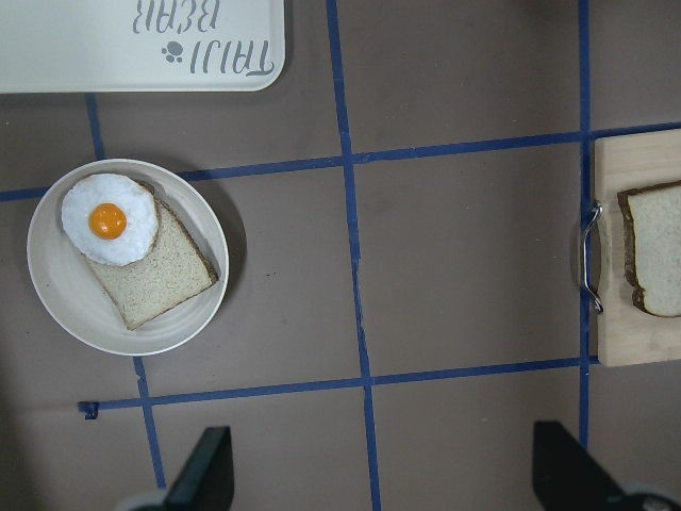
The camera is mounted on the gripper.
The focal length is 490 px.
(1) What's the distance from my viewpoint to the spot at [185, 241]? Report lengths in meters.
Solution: 0.486 m
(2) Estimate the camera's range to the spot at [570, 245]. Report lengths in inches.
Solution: 20.1 in
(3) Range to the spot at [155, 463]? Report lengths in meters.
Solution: 0.562 m
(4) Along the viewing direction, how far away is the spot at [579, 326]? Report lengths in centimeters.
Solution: 52.8 cm
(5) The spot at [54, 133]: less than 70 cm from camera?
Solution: yes
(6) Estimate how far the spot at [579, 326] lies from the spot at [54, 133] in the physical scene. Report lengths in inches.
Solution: 22.6 in
